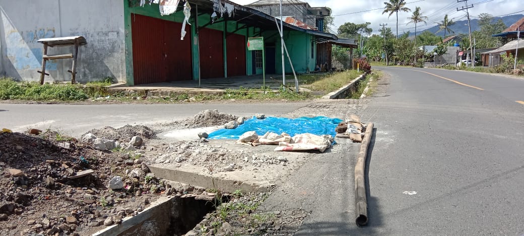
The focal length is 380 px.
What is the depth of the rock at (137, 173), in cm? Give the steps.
Opposite edges: (128, 172), (145, 174)
Real span ≈ 21.9 cm
Span in pixels = √((145 − 128)² + (174 − 172)²) = 17 px
Depth = focal length × real span ÷ span in pixels = 380 × 21.9 ÷ 17 = 489.5 cm
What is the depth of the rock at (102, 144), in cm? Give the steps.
Opposite edges: (92, 142), (116, 146)
Real span ≈ 36.0 cm
Span in pixels = √((116 − 92)² + (146 − 142)²) = 24 px
Depth = focal length × real span ÷ span in pixels = 380 × 36.0 ÷ 24 = 570.0 cm
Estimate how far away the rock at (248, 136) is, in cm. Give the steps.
Opposite edges: (238, 138), (258, 136)
Real span ≈ 33.4 cm
Span in pixels = √((258 − 238)² + (138 − 136)²) = 20 px
Depth = focal length × real span ÷ span in pixels = 380 × 33.4 ÷ 20 = 634.6 cm
